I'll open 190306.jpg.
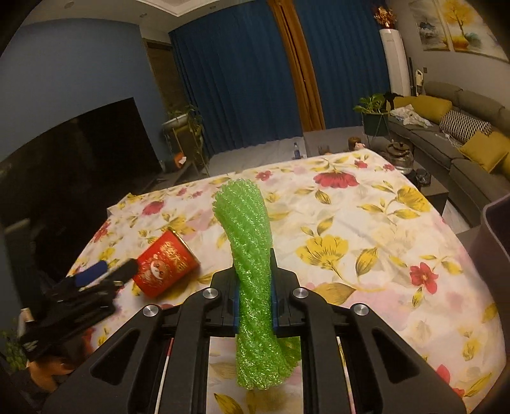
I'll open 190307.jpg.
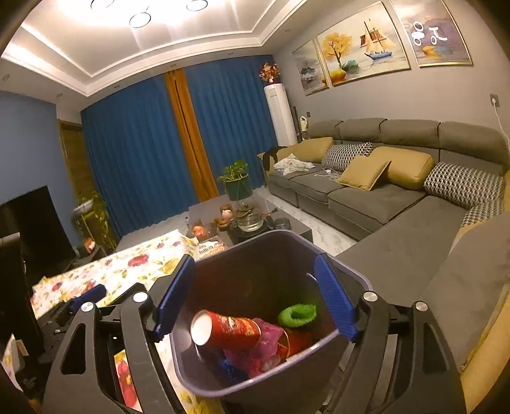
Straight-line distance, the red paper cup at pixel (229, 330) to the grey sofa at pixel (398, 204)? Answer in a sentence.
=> The red paper cup at pixel (229, 330) and the grey sofa at pixel (398, 204) sit about 4.1ft from each other.
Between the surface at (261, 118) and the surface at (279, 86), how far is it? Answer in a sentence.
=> The segment joining the surface at (279, 86) and the surface at (261, 118) has a length of 2.2ft.
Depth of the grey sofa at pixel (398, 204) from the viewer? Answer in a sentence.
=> The photo places the grey sofa at pixel (398, 204) at a depth of 3.3ft.
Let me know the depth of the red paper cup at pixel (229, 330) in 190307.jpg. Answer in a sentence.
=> The camera sees the red paper cup at pixel (229, 330) in 190307.jpg at a depth of 0.7ft.
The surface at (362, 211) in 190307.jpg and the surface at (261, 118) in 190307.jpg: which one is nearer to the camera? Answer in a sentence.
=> The nearer to the camera, of the surface at (362, 211) in 190307.jpg and the surface at (261, 118) in 190307.jpg, is the surface at (362, 211) in 190307.jpg.
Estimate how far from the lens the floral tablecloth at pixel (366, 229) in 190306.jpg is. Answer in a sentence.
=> Measured from the camera, the floral tablecloth at pixel (366, 229) in 190306.jpg is 0.7ft away.
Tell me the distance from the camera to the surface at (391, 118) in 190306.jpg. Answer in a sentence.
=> The estimated depth of the surface at (391, 118) in 190306.jpg from the camera is 5.4ft.
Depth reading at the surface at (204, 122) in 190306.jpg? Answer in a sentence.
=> Relative to the camera, the surface at (204, 122) in 190306.jpg sits at a depth of 9.5ft.
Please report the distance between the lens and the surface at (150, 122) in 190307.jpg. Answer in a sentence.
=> The photo places the surface at (150, 122) in 190307.jpg at a depth of 8.6ft.
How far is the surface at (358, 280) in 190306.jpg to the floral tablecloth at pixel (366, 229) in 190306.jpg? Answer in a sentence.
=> Between the surface at (358, 280) in 190306.jpg and the floral tablecloth at pixel (366, 229) in 190306.jpg, the distance is 0.3ft.
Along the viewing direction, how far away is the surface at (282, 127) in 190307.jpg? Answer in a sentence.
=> Looking through the camera, the surface at (282, 127) in 190307.jpg is about 9.9ft away.
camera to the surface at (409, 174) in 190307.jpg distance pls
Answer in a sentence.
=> The z-distance from the camera to the surface at (409, 174) in 190307.jpg is 3.6ft.
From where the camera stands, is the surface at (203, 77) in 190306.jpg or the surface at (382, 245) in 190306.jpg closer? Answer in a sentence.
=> From the camera's viewpoint, the closer of the surface at (203, 77) in 190306.jpg and the surface at (382, 245) in 190306.jpg is the surface at (382, 245) in 190306.jpg.
